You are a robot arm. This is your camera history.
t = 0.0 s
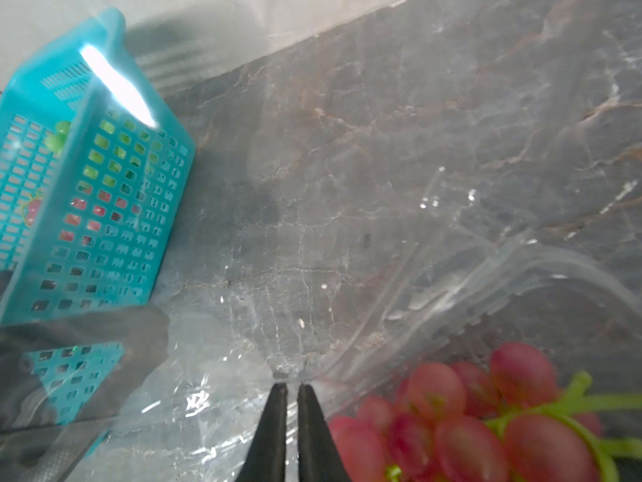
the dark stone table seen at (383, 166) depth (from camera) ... 181 mm
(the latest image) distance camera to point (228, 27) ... 255 mm
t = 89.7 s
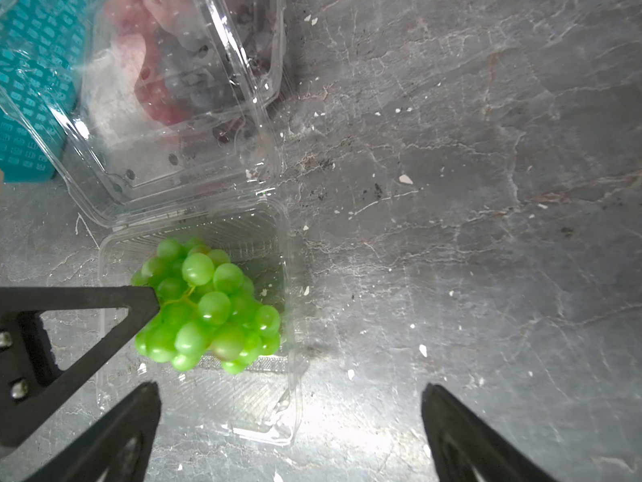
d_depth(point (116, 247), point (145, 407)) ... 203 mm
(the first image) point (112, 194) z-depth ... 182 mm
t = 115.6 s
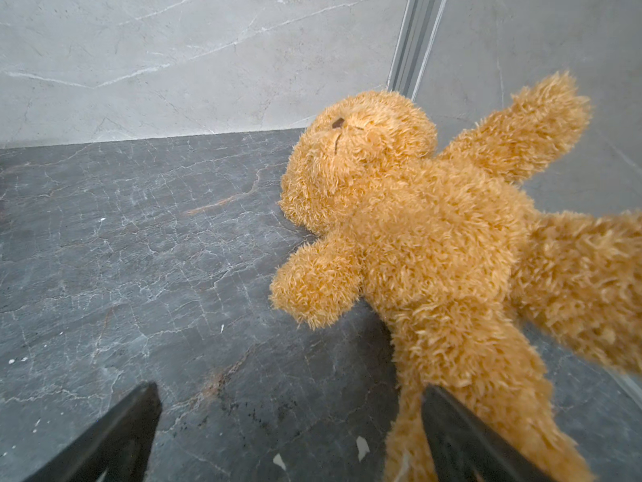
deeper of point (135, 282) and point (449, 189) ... point (135, 282)
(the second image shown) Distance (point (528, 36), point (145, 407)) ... 261 mm
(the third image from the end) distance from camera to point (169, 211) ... 236 mm
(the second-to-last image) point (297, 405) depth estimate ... 203 mm
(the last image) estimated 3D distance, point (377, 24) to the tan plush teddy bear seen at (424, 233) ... 327 mm
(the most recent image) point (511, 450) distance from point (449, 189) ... 135 mm
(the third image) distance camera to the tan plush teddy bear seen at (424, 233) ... 167 mm
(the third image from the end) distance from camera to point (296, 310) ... 180 mm
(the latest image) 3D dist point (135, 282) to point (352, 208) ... 183 mm
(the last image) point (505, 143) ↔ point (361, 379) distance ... 169 mm
